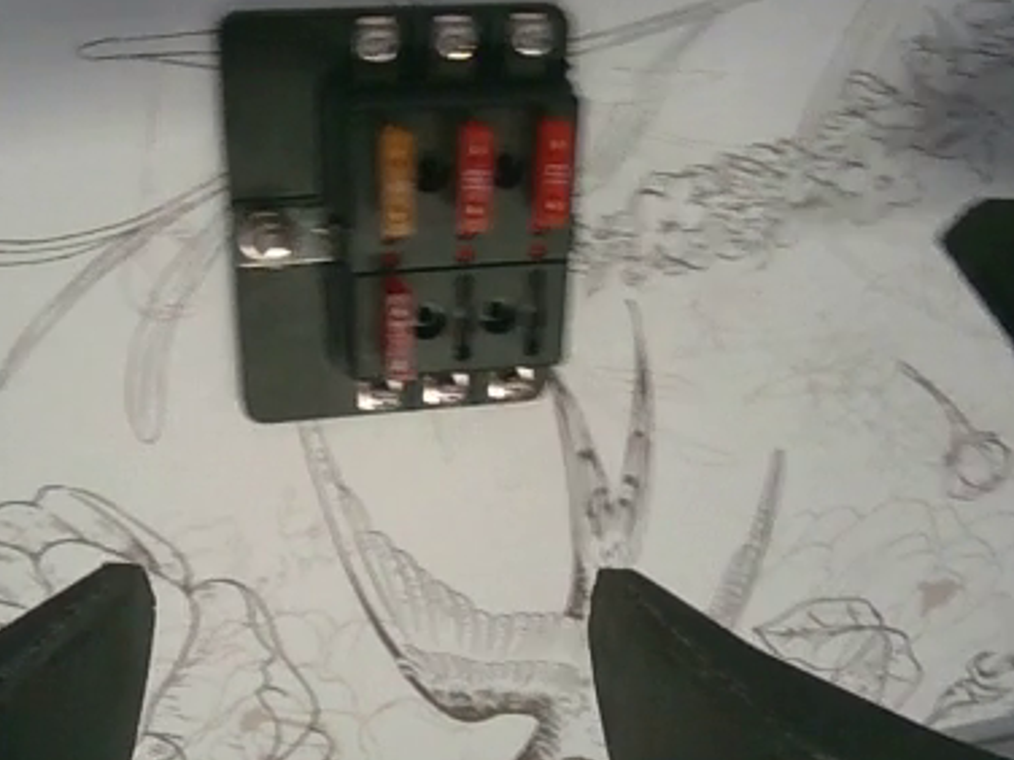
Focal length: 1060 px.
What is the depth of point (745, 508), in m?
0.278
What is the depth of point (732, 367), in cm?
25.8
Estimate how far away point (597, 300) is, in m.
0.243
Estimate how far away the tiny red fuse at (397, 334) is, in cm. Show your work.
Physical size ≈ 2.0 cm
Endpoints: (397, 278), (397, 381)
Apparent size = 381 - 278 = 103 px
Depth = focal length × physical size / apparent size = 1060 × 2.0 / 103 = 20.6 cm
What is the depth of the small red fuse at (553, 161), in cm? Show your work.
Physical size ≈ 2.1 cm
Endpoints: (549, 231), (556, 118)
Apparent size = √((556 - 549)² + (231 - 118)²) = 113 px
Depth = focal length × physical size / apparent size = 1060 × 2.1 / 113 = 19.7 cm
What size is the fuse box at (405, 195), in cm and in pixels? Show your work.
Physical size ≈ 8.4 cm
Endpoints: (392, 3), (421, 406)
Apparent size = √((421 - 392)² + (406 - 3)²) = 404 px
